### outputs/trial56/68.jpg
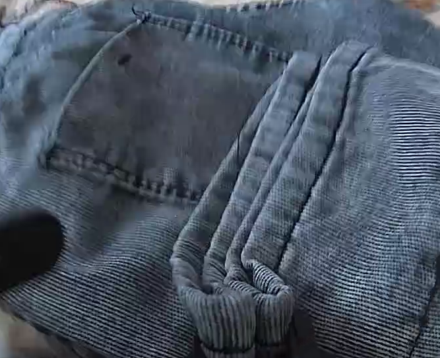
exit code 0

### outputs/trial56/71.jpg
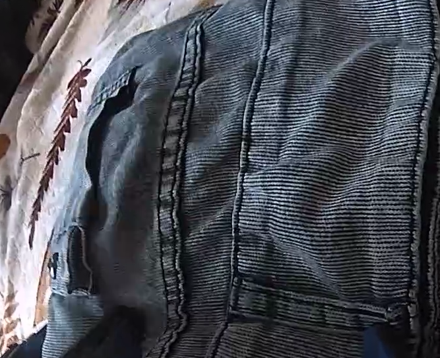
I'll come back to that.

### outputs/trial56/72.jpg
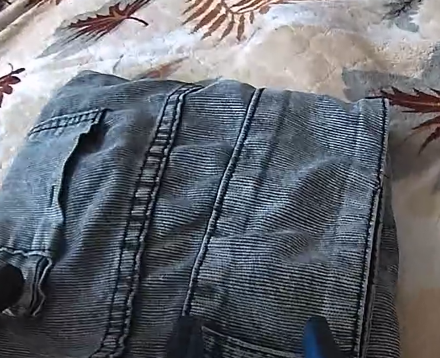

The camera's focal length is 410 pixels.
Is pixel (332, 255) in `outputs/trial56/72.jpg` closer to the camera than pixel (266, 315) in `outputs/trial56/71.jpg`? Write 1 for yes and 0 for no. 0
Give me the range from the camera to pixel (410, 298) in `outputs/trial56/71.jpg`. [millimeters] 99 mm
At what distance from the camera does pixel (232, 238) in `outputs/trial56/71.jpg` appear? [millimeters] 139 mm
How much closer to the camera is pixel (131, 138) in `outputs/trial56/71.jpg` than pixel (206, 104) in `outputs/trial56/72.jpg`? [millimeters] 30 mm
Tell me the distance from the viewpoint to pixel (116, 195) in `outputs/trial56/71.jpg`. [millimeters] 170 mm
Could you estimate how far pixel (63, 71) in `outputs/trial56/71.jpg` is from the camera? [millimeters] 510 mm
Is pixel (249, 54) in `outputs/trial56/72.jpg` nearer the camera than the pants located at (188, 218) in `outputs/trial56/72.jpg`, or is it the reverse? the pants located at (188, 218) in `outputs/trial56/72.jpg`
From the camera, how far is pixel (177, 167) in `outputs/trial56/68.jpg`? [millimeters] 160 mm
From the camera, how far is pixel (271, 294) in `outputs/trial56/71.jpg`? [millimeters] 126 mm
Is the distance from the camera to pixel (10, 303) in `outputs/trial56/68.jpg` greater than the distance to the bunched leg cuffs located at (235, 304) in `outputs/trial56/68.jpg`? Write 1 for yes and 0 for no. 1
